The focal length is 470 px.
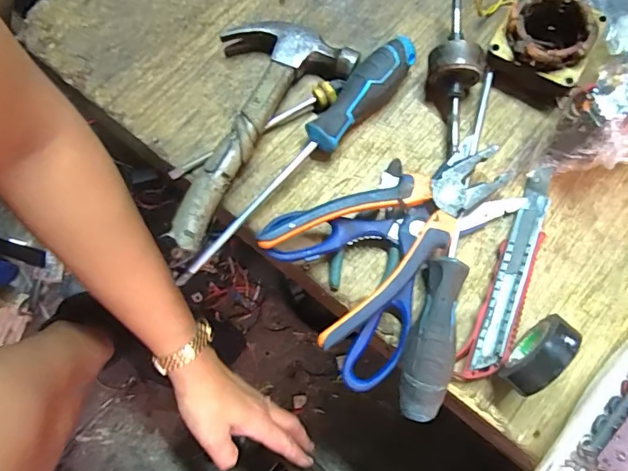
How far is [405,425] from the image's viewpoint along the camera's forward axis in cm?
62.7

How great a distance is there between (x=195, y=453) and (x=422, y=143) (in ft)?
1.640

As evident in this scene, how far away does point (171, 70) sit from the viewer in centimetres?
41.4

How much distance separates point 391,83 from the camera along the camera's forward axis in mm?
376

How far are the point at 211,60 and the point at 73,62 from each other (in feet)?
0.376

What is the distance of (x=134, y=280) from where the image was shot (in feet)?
1.264

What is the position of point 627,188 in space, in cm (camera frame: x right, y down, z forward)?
(25.3, -3.8, 36.5)

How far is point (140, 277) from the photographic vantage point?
1.276ft

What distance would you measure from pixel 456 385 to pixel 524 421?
5.3 cm

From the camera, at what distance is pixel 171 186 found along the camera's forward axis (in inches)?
28.55

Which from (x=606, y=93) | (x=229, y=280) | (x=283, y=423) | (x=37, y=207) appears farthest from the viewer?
(x=229, y=280)

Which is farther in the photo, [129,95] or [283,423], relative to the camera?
[283,423]

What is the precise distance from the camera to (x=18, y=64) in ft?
0.997

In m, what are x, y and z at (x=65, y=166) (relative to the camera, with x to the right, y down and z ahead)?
(-0.171, -0.048, 0.344)

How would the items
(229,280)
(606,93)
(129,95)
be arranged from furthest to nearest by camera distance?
(229,280), (129,95), (606,93)

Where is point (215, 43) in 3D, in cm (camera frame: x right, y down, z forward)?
(-8.4, -16.4, 41.8)

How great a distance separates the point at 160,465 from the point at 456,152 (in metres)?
0.546

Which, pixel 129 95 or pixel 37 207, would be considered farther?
pixel 129 95

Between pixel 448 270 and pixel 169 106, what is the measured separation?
0.860 ft

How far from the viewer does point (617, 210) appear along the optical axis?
36.2 cm

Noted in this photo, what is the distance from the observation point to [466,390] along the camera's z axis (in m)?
0.331

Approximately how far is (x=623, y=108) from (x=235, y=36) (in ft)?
0.967

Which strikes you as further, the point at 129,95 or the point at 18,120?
the point at 129,95
